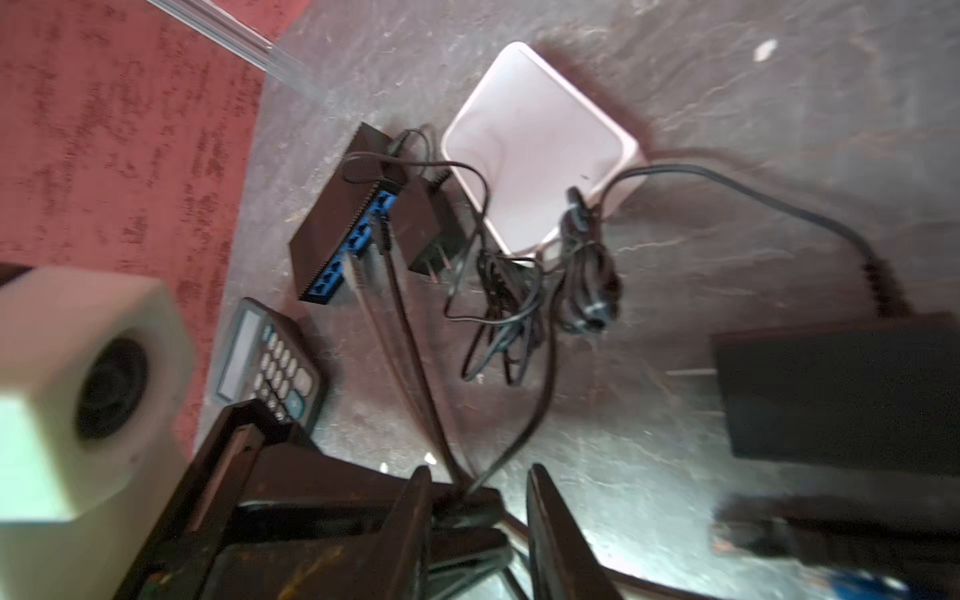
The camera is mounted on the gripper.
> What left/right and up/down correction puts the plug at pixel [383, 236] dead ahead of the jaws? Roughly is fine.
To center the plug at pixel [383, 236] on the tool axis, the gripper moves 6 centimetres left and 1 centimetre up.
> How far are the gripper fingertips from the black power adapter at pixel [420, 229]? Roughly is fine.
The straight-line distance between the gripper tips and the black power adapter at pixel [420, 229] is 15 centimetres.
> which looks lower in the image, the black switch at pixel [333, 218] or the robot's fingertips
The robot's fingertips are lower in the image.
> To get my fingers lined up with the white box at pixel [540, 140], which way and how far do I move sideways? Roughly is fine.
The lateral shift required before the jaws line up with the white box at pixel [540, 140] is 3 centimetres right.
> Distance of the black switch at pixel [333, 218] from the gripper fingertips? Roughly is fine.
The black switch at pixel [333, 218] sits 25 centimetres from the gripper's fingertips.
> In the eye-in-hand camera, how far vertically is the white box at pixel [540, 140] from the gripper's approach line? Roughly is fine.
Looking through the wrist camera, the vertical separation between the gripper's forward line and the white box at pixel [540, 140] is 7 centimetres up.
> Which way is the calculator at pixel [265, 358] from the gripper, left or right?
To reach the calculator at pixel [265, 358], the hand has to go left.
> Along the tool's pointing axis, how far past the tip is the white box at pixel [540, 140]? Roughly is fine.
The approach-axis offset between the TCP and the white box at pixel [540, 140] is 12 centimetres.
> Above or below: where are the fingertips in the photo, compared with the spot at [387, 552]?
In the photo, the fingertips are above the spot at [387, 552].
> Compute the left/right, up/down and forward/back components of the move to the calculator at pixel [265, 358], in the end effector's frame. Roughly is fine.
The fingertips will meet the calculator at pixel [265, 358] after a gripper-frame move of 20 centimetres left, 12 centimetres down and 21 centimetres forward.
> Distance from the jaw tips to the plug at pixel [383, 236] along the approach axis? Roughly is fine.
The plug at pixel [383, 236] lies ahead of the gripper tips, along the gripper axis, by 18 centimetres.
